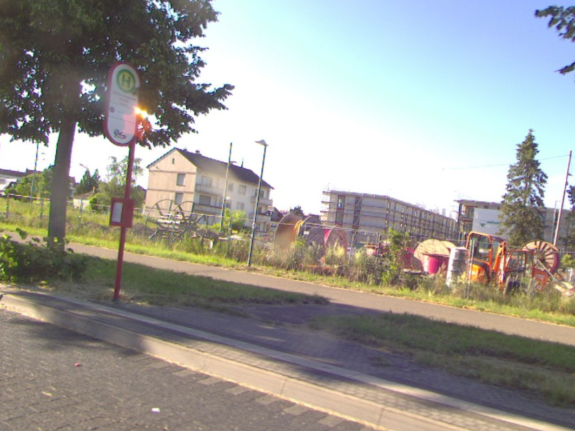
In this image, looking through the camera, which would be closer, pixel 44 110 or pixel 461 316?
pixel 44 110

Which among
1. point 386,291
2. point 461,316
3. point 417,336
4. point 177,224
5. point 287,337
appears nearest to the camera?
point 287,337

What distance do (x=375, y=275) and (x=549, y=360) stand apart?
1090 centimetres

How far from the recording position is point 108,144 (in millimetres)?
8156

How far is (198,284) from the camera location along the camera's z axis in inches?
538

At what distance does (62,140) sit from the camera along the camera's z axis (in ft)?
32.8

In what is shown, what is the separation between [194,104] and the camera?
9.50m

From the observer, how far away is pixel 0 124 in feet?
36.4

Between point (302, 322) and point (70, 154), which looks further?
point (70, 154)

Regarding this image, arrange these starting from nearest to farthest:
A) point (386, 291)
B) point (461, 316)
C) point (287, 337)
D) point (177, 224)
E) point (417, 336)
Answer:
point (287, 337)
point (417, 336)
point (461, 316)
point (386, 291)
point (177, 224)

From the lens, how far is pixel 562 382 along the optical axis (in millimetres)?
6026

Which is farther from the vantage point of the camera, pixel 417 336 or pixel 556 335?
pixel 556 335

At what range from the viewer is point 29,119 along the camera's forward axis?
11.2 meters

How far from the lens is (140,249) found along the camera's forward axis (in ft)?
82.8

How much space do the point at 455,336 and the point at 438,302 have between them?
6253 mm

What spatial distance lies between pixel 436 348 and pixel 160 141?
5850mm

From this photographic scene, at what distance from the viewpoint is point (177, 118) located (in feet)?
29.4

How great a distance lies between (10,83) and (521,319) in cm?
1259

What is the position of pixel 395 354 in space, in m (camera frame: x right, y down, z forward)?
(1.42, 1.75, 6.78)

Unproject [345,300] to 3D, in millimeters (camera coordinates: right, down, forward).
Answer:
(1602, 2241, 14374)

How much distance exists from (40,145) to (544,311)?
1338 cm

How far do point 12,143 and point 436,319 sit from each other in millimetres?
9537

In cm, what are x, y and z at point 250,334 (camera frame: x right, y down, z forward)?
(-48, 153, 709)
